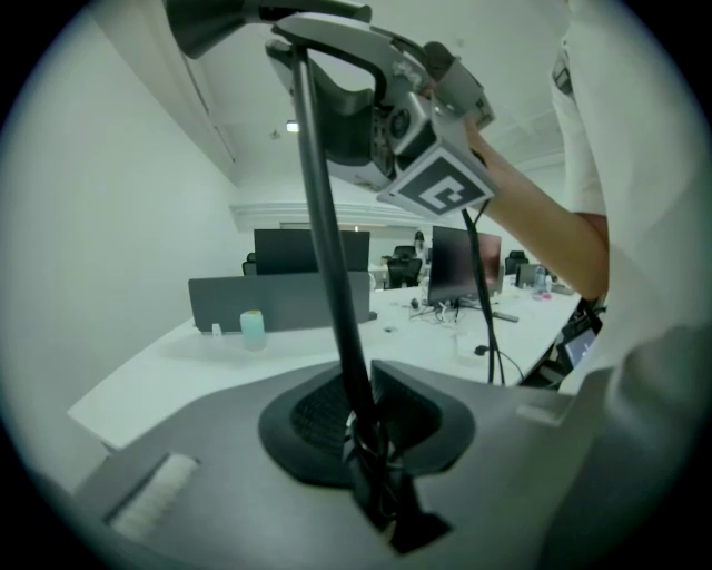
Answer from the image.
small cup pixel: x=253, y=326
